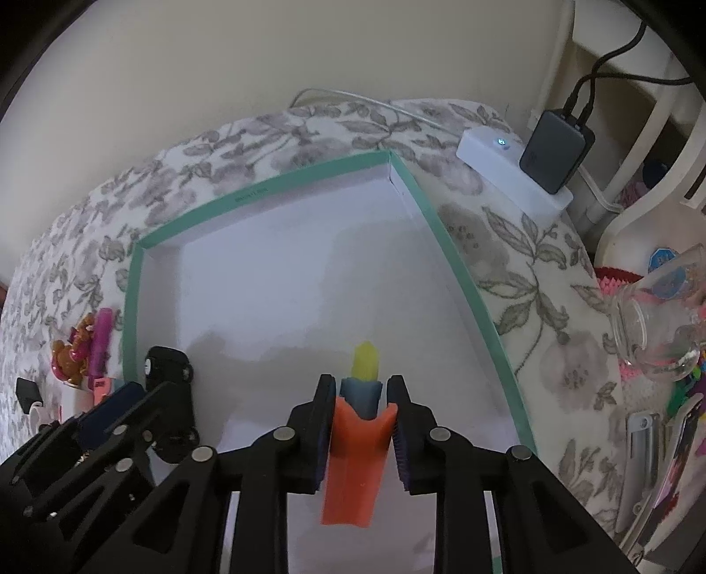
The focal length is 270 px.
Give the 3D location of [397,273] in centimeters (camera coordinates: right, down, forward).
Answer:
(2.6, -2.4, 17.5)

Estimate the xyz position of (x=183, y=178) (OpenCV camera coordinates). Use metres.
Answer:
(-0.200, -0.152, 0.238)

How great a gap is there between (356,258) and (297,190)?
0.08 m

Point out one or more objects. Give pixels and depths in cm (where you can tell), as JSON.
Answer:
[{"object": "black power bank", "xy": [554, 150], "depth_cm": 13.7}, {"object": "glass jar", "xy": [653, 340]}]

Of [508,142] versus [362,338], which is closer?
[362,338]

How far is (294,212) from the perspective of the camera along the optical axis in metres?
0.20

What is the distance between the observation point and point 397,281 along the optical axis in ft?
0.57

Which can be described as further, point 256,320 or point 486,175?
point 486,175

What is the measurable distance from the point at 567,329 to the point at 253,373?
0.22m

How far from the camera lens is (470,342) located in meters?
0.16

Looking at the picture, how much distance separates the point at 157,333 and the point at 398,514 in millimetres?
211

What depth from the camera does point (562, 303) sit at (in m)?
0.17

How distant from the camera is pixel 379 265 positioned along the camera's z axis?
17.8 cm

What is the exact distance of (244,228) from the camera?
0.643 ft

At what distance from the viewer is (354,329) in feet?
0.54

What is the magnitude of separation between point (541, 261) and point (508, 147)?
11.2 cm

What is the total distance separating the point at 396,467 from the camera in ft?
0.44

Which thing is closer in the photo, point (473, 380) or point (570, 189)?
point (473, 380)
